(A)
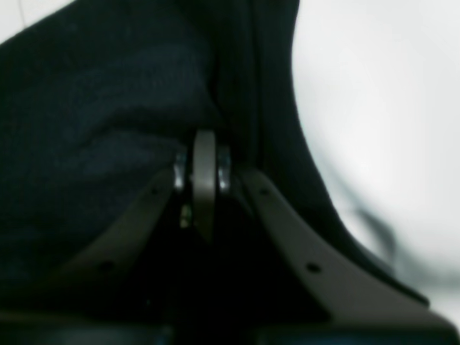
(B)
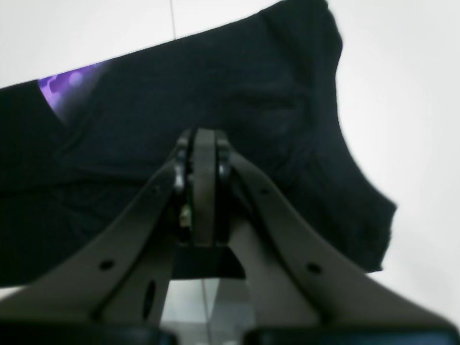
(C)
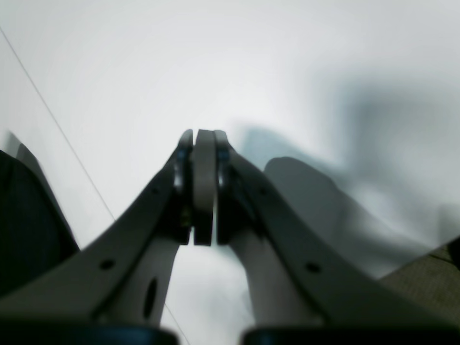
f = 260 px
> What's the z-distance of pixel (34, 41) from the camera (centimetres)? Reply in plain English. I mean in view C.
Depth: 25.3 cm.
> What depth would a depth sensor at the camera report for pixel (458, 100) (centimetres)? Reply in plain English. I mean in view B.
Its depth is about 21.9 cm.
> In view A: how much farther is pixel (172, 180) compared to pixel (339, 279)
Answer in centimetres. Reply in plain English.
Around 3.3 cm deeper.
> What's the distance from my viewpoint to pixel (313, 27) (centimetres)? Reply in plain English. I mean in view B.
Close to 22.2 cm.
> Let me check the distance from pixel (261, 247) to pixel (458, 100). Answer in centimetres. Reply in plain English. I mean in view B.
Just about 23.5 cm.
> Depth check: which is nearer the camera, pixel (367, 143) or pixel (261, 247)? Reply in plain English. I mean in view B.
Pixel (261, 247) is closest.
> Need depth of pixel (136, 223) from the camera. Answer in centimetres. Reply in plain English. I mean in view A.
About 7.1 cm from the camera.
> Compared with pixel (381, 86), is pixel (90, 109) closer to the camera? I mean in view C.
nope
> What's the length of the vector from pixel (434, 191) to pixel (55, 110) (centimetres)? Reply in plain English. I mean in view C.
Estimated: 29.6 cm.
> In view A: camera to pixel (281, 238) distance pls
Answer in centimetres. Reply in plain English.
Maybe 6.8 cm.
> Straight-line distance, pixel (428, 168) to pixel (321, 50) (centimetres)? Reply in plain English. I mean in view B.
Around 12.6 cm.
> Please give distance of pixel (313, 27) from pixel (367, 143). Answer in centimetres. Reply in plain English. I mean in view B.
approx 10.6 cm
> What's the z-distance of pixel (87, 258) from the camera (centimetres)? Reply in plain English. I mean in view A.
That's 5.9 cm.
